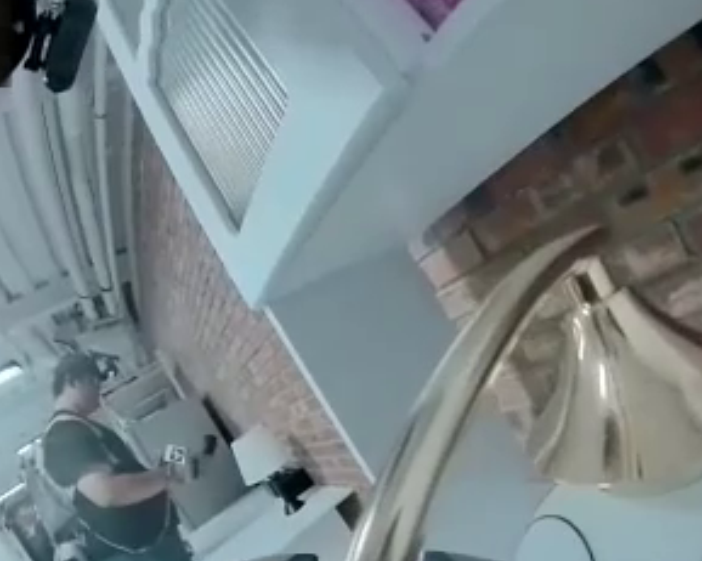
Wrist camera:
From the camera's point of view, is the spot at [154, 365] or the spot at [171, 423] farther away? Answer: the spot at [154, 365]
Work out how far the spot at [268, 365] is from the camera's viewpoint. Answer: about 1.36 m
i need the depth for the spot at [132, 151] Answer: about 1.75 m
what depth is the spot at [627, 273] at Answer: about 0.39 m
